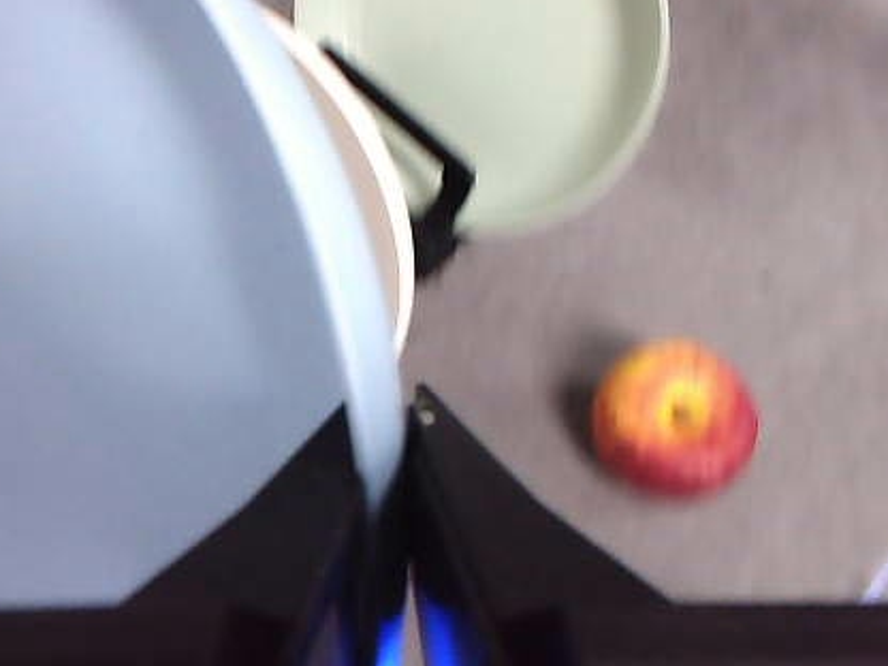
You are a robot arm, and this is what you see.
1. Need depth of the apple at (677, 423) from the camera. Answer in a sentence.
The distance between the lens and the apple at (677, 423) is 43.4 centimeters.
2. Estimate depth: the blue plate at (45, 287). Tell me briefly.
The blue plate at (45, 287) sits 17.7 centimeters from the camera.
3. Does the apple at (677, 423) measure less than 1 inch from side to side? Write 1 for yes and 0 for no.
0
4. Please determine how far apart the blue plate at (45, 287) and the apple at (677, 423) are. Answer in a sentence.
The segment joining the blue plate at (45, 287) and the apple at (677, 423) has a length of 32.9 centimeters.
